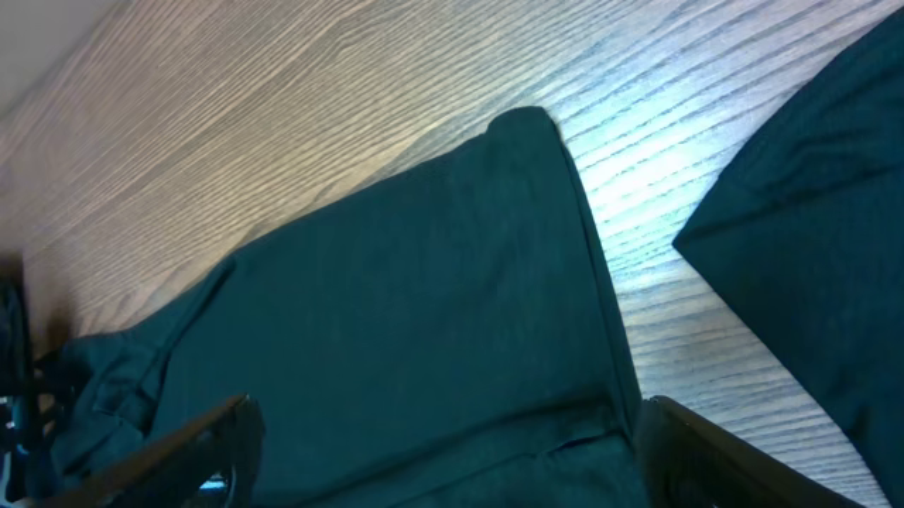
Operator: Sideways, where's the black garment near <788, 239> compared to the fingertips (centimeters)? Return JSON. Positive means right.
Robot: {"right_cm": 15.3}
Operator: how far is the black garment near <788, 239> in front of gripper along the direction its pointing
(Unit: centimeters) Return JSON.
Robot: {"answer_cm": 11.8}
